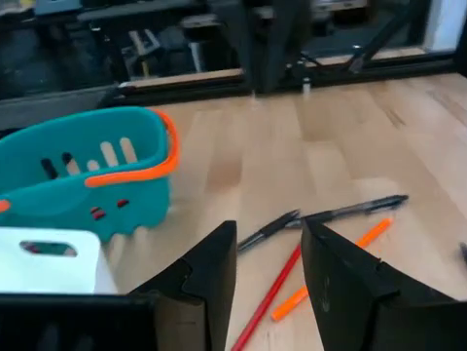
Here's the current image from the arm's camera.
Seen from the camera, the pencils located at x=273, y=287 lies at a depth of 28.4 centimetres.
For alignment with the pencils located at x=273, y=287, the direction of travel is right.
To bring the jaws onto the pencils located at x=273, y=287 vertically in the wrist view, the gripper should travel 13.3 centimetres down.
